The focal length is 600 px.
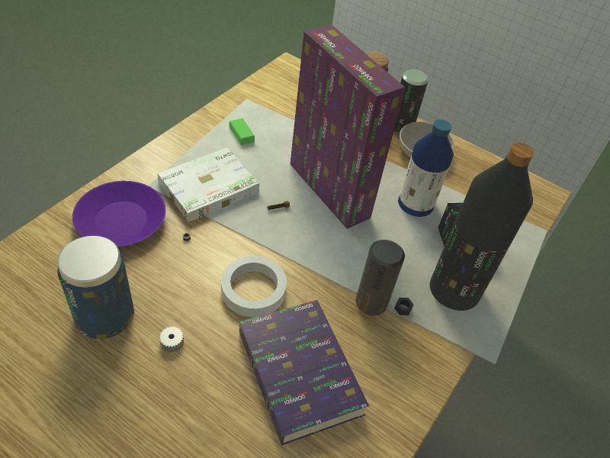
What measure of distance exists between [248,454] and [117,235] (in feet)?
1.440

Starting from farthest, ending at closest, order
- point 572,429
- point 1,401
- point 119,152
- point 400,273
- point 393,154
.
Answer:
point 119,152
point 572,429
point 393,154
point 400,273
point 1,401

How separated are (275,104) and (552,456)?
1.208 m

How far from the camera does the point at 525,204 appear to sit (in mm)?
814

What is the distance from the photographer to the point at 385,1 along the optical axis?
1470 millimetres

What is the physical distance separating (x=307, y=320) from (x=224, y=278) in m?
0.154

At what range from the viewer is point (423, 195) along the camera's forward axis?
1078 millimetres

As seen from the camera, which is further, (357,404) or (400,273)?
(400,273)

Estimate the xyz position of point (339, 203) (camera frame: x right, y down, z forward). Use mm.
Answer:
(62, -46, 1069)

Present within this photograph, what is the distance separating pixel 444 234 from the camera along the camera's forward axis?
1071 mm

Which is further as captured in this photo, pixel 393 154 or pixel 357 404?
pixel 393 154

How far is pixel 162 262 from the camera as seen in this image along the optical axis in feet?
3.262

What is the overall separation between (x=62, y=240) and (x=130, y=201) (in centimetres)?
13.5

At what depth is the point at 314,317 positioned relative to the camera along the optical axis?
915 millimetres

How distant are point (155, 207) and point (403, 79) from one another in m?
0.548

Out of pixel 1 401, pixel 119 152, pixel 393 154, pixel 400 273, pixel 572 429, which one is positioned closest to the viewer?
pixel 1 401

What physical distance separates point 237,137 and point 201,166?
4.90 inches

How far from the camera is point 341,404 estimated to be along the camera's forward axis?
0.825m

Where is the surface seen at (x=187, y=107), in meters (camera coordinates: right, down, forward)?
(-0.491, -0.507, 2.483)

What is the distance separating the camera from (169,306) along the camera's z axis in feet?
3.082

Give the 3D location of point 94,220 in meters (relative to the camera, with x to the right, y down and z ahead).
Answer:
(-0.365, -0.014, 1.035)

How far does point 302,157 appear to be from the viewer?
44.34 inches
